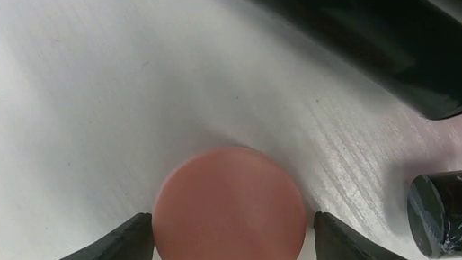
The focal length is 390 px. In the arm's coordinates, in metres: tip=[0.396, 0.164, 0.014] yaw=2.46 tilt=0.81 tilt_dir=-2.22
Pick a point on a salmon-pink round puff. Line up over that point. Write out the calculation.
Salmon-pink round puff: at (230, 220)
Going straight down, the gripper lands at: (232, 220)
Error right in the image ≈ 0.000 m
Error up in the image ≈ 0.001 m
Image right, in the arm's axes = (cos(yaw), sin(yaw)) = (cos(2.46), sin(2.46)) = (-0.777, 0.630)
Image up, in the arm's axes = (-sin(yaw), cos(yaw)) = (-0.630, -0.777)
Move = error right × image right + error up × image up = 0.000 × (-0.777, 0.630) + 0.001 × (-0.630, -0.777) = (-0.001, -0.001) m
New position = tip + move = (0.396, 0.164) + (-0.001, -0.001) = (0.395, 0.163) m
Length of the move = √((-0.001)² + (-0.001)²) = 0.001 m
Lined up to begin with (within 0.02 m)? 0.001 < 0.02, so yes
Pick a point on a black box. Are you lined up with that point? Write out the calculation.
Black box: at (360, 22)
Going straight down, the gripper lands at: (232, 220)
Error right in the image ≈ 0.035 m
Error up in the image ≈ 0.060 m
Image right, in the arm's axes = (cos(yaw), sin(yaw)) = (cos(2.46), sin(2.46)) = (-0.777, 0.630)
Image up, in the arm's axes = (-sin(yaw), cos(yaw)) = (-0.630, -0.777)
Move = error right × image right + error up × image up = 0.035 × (-0.777, 0.630) + 0.060 × (-0.630, -0.777) = (-0.065, -0.025) m
New position = tip + move = (0.396, 0.164) + (-0.065, -0.025) = (0.331, 0.139) m
Length of the move = √((-0.065)² + (-0.025)²) = 0.070 m
Lined up (within 0.02 m)? 0.070 ≥ 0.02, so no
